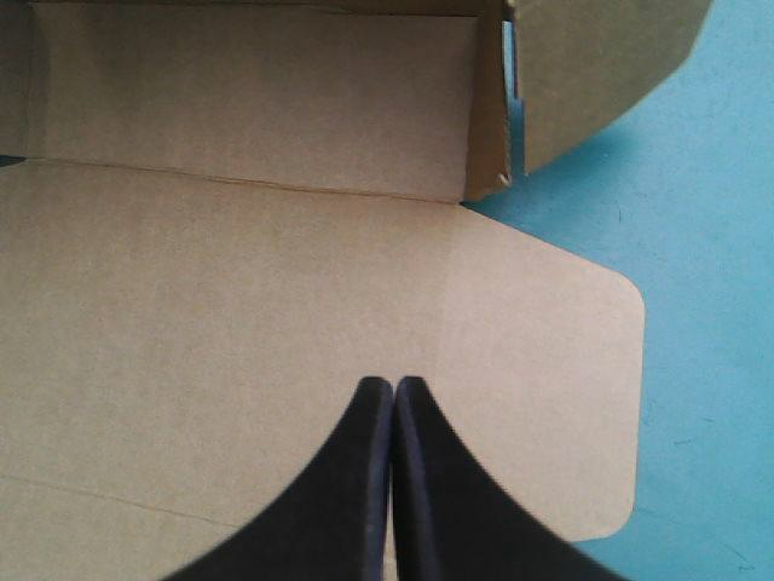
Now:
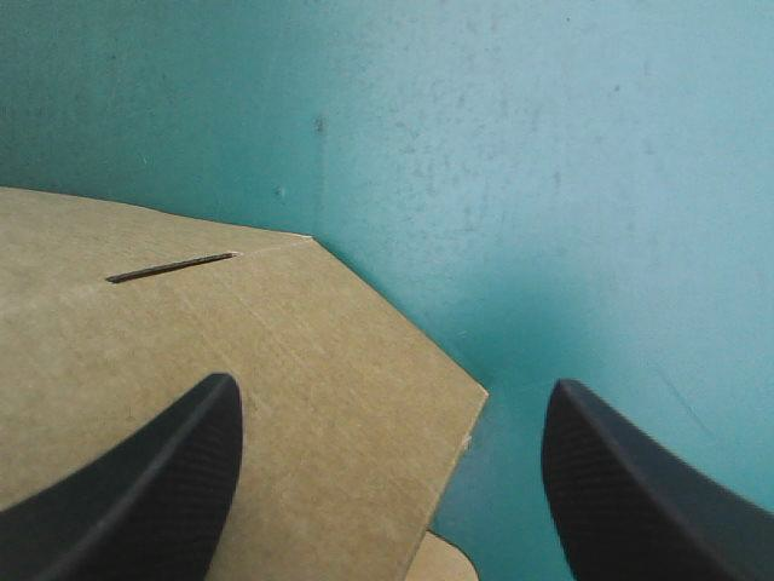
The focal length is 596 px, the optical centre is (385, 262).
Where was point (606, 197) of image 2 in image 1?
out of view
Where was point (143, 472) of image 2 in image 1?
on the gripper
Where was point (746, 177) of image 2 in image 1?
out of view
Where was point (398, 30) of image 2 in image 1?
out of view
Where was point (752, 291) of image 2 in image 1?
out of view
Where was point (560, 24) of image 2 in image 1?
out of view
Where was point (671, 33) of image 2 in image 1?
out of view
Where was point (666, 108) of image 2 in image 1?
out of view
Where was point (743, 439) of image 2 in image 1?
out of view
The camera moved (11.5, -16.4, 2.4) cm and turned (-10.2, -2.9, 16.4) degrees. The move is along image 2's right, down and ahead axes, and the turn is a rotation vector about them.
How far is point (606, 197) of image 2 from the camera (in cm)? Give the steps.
Same point in image 1: out of view, so can't triangulate
Estimated depth ≈ 25.3 cm
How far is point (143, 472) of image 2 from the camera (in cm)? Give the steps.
Same point in image 1: it moves with the camera, so can't triangulate
Estimated depth ≈ 8.2 cm
